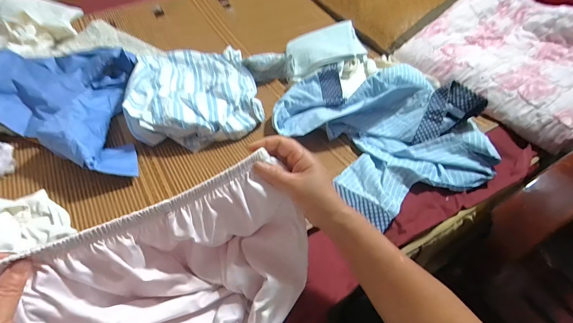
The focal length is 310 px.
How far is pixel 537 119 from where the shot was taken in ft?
2.151

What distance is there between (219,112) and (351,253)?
0.394m

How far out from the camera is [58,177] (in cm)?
58.3

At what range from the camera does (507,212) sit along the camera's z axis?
47.4 centimetres

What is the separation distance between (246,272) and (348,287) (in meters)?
0.163

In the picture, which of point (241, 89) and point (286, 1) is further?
point (286, 1)

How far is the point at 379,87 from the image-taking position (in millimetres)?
688

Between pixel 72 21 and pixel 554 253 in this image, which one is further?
pixel 72 21

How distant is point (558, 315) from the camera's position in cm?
56.6

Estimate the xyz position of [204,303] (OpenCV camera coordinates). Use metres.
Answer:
(-0.109, 0.187, 0.410)

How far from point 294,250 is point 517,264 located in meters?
0.493

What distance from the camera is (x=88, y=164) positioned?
1.724ft

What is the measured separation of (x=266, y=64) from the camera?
78.4 centimetres

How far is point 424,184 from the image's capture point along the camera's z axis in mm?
584

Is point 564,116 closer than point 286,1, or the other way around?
point 564,116

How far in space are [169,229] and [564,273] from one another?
759 mm

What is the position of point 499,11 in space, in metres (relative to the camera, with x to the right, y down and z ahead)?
(0.566, -0.399, 0.826)

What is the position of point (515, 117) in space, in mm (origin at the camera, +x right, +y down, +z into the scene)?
(501, -96, 679)

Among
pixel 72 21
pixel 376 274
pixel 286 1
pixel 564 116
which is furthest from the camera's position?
pixel 286 1

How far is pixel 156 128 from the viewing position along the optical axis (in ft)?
1.974

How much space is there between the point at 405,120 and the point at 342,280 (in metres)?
0.360

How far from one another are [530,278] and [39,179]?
0.947 metres

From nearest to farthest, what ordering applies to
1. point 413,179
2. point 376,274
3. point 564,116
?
point 376,274 → point 413,179 → point 564,116
